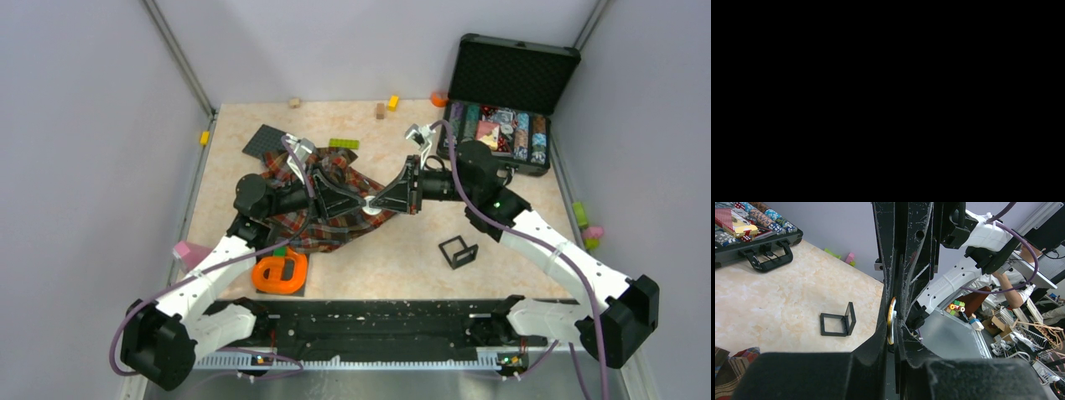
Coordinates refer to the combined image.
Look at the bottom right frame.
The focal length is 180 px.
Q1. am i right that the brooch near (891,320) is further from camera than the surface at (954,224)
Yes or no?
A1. No

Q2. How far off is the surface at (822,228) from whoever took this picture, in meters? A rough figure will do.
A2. Relative to the camera, the surface at (822,228) sits at a depth of 0.74 m.

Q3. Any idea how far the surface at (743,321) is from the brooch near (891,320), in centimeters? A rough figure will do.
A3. Taking depth into account, the surface at (743,321) and the brooch near (891,320) are 40 cm apart.

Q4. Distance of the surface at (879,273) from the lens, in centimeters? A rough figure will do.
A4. The surface at (879,273) lies at roughly 86 cm from the camera.

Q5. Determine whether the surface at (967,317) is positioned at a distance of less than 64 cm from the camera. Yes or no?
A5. No

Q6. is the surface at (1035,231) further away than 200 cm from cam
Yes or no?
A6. No

